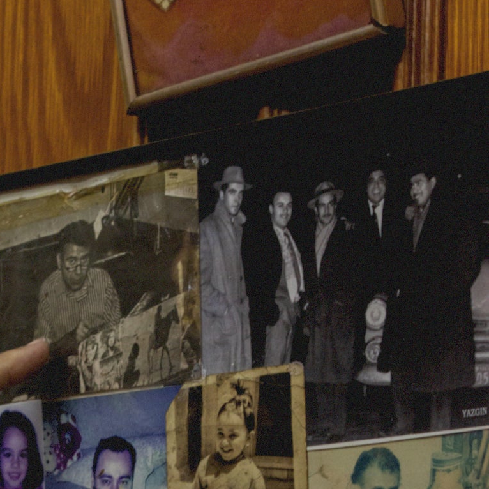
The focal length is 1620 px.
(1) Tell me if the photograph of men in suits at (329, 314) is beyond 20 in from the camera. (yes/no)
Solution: yes
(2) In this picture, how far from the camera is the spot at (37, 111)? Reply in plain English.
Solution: Measured from the camera, the spot at (37, 111) is 38.3 in away.
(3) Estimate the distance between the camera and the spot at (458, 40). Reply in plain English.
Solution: The spot at (458, 40) lies at roughly 33.3 in from the camera.
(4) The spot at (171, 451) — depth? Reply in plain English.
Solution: Relative to the camera, the spot at (171, 451) sits at a depth of 34.5 in.
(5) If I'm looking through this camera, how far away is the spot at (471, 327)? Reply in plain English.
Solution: The spot at (471, 327) is at a depth of 31.7 in.
